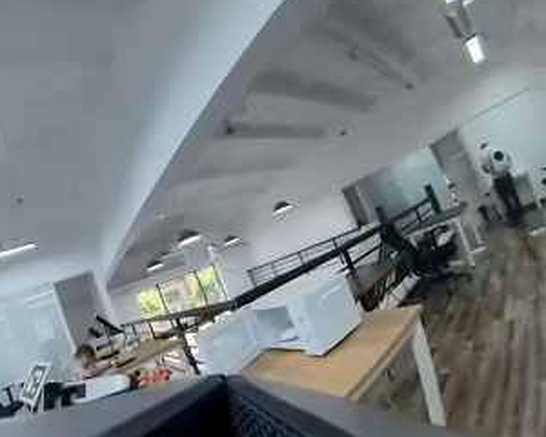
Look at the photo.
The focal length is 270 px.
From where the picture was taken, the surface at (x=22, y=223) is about 402.1 centimeters away.
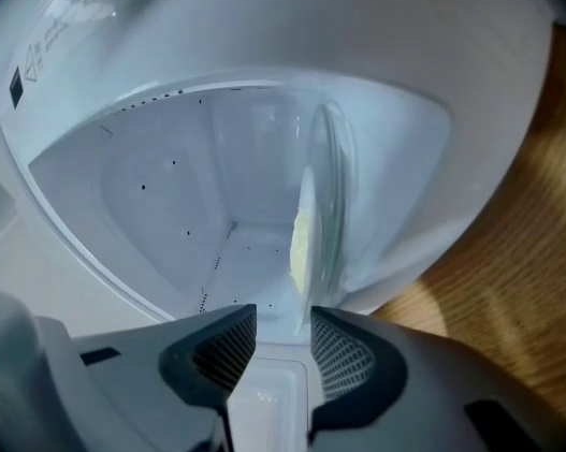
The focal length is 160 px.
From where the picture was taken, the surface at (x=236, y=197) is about 36.6 centimeters away.
